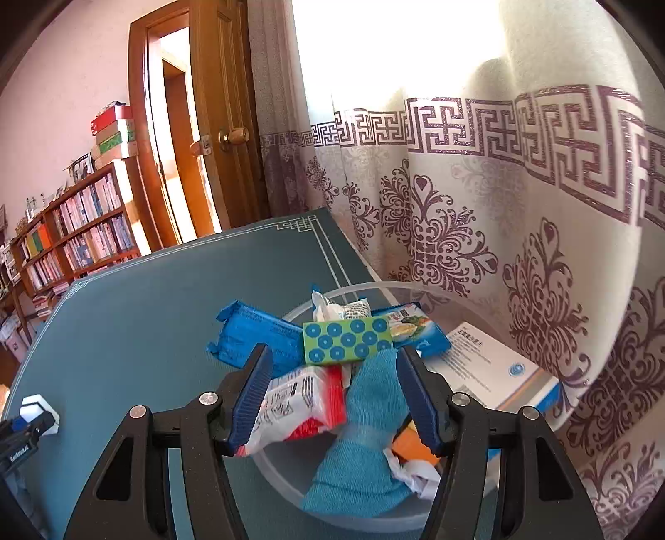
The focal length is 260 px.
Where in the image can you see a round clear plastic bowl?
(287, 490)

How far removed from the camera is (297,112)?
748 millimetres

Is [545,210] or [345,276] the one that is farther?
[345,276]

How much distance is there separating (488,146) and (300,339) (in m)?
0.207

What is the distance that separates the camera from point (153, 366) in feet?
0.770

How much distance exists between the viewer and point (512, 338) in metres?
0.178

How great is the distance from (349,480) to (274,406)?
0.059 m

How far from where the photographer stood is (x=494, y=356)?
13.9 centimetres

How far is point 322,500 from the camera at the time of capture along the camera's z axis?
9.4cm

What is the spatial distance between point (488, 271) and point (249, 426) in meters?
0.222

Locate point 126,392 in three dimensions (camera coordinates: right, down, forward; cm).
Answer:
(-23.6, 12.8, 20.1)

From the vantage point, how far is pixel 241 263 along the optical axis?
0.406m

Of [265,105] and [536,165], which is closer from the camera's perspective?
[536,165]

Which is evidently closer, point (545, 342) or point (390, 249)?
point (545, 342)

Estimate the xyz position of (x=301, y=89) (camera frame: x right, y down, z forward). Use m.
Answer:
(-0.096, -0.586, 0.617)

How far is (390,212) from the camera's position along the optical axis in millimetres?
369

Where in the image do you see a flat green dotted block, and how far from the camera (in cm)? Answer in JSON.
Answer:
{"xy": [347, 339], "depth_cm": 16.5}

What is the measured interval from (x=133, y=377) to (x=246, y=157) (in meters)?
0.773

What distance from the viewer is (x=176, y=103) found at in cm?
121.1
